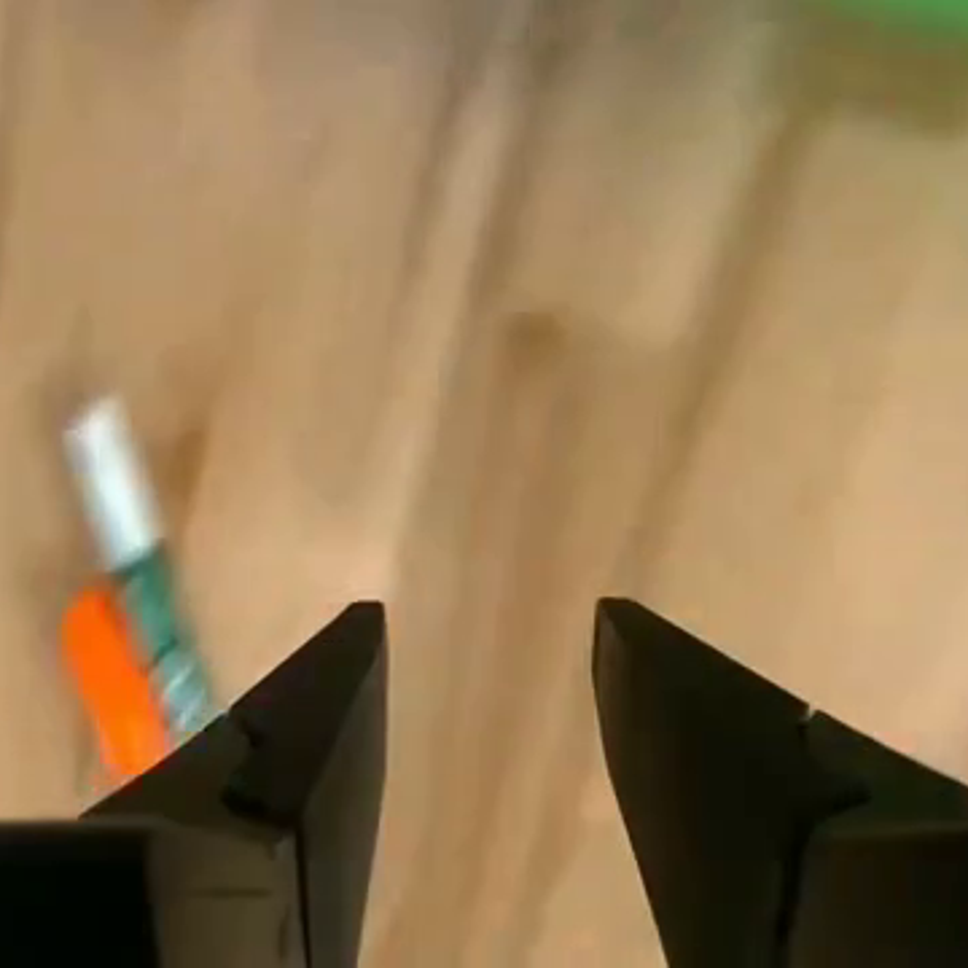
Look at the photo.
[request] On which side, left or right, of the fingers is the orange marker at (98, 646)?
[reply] From what I can see, left.
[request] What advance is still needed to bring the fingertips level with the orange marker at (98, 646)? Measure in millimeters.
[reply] Roughly 62 mm ahead of the tips.
